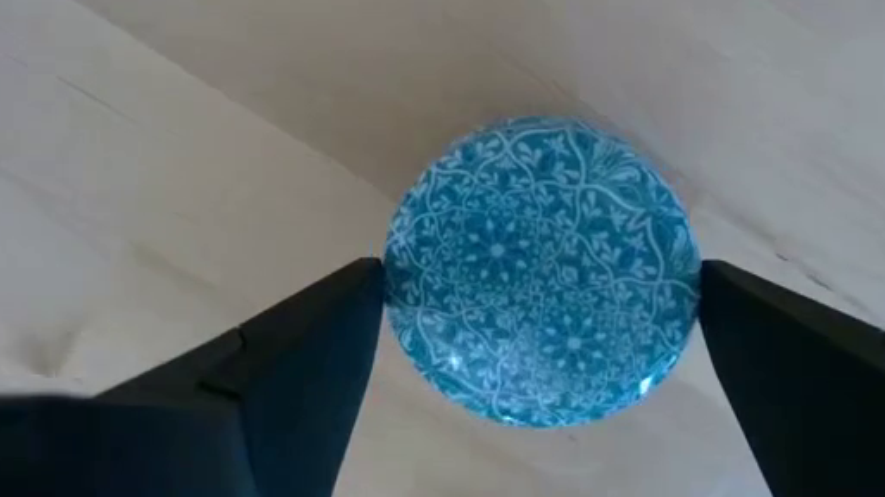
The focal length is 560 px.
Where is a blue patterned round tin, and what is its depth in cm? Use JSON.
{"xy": [539, 270], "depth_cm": 10.5}
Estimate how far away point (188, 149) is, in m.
0.14
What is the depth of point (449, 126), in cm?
13.8
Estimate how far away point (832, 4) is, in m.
0.13
